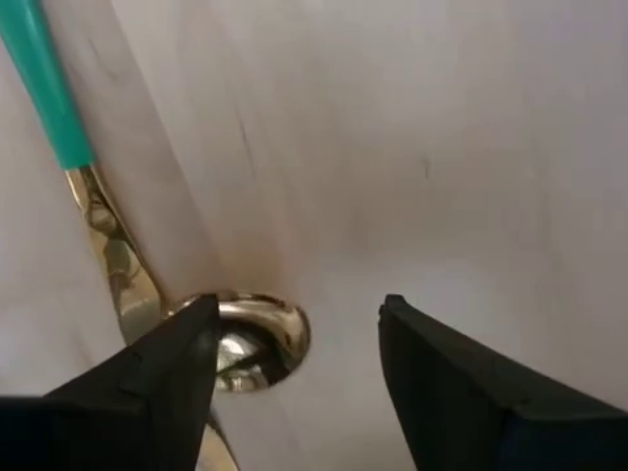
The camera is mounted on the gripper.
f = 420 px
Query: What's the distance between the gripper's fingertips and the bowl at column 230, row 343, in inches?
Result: 1.1 inches
